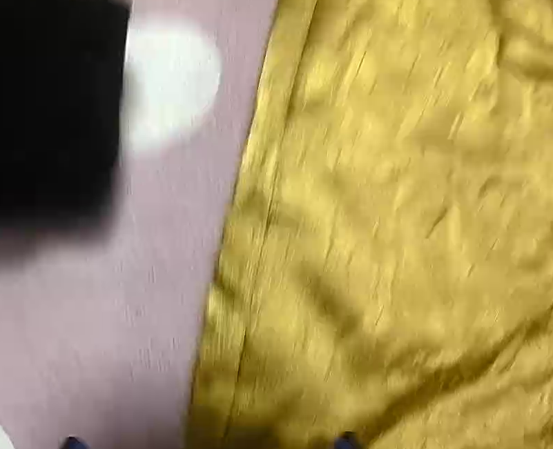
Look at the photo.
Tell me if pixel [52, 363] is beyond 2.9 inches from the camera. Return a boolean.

true

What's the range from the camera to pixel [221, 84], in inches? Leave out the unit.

7.3

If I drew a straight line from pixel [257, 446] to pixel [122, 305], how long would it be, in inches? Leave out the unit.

3.0

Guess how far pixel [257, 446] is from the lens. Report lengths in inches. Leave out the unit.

5.8

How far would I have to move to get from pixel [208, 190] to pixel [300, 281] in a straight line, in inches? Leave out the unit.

2.0

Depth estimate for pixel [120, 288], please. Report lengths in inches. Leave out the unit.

6.0

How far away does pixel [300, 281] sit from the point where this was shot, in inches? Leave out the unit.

6.5

